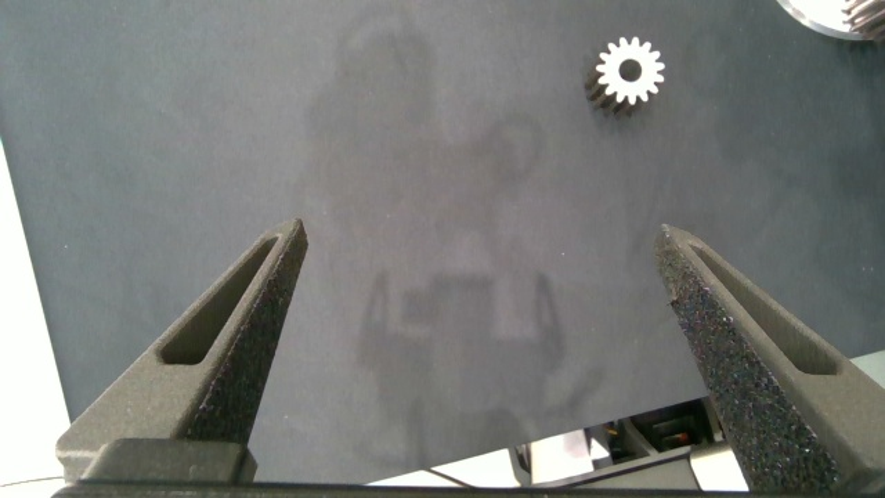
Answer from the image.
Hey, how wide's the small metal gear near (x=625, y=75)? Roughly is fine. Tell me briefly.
About 4 cm across.
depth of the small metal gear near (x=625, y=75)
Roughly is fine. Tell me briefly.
About 29 cm from the camera.
